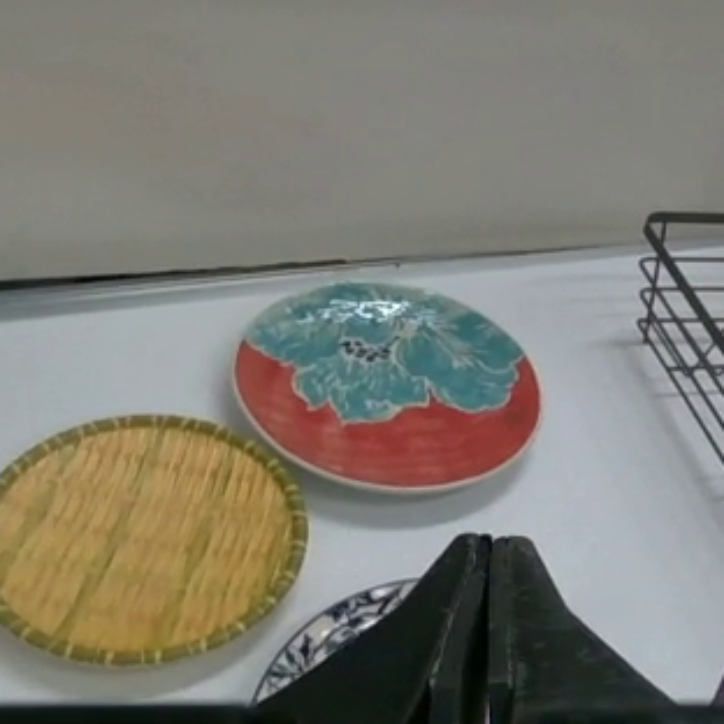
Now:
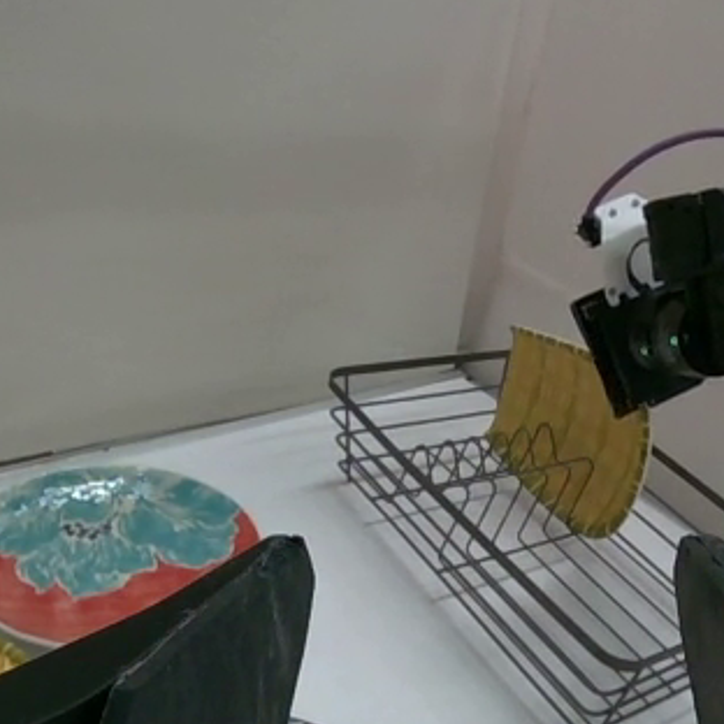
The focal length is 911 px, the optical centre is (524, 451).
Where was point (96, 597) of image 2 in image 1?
[363, 425]
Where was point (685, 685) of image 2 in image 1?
out of view
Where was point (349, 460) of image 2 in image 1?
[649, 319]
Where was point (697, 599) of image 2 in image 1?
on the gripper
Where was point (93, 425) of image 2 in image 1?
[389, 239]
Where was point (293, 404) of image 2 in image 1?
[598, 245]
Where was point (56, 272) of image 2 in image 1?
[372, 63]
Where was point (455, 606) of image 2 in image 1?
out of view
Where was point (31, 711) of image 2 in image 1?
on the gripper
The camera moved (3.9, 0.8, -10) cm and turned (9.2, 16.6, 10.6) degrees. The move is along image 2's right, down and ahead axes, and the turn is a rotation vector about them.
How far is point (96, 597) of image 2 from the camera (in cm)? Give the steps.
Same point in image 1: (363, 425)
Lens distortion: small
Corrected for the turn = (363, 425) rotated by (-9.2, -16.6, -10.6) degrees = (77, 637)
Shift in y = 637 - 597 = 40 px
Pixels from centre = 637 - 451 = 186 px
Depth = (focal length · move down - pixels from centre · move ahead) / shift = (911 · 0.8 - 186 · (-10)) / 40 = (728.8 - (-1860)) / 40 = 2588.8 / 40 = 64.7 cm
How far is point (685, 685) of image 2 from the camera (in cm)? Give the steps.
Same point in image 1: out of view, so can't triangulate
Depth by eye ≈ 74.6 cm
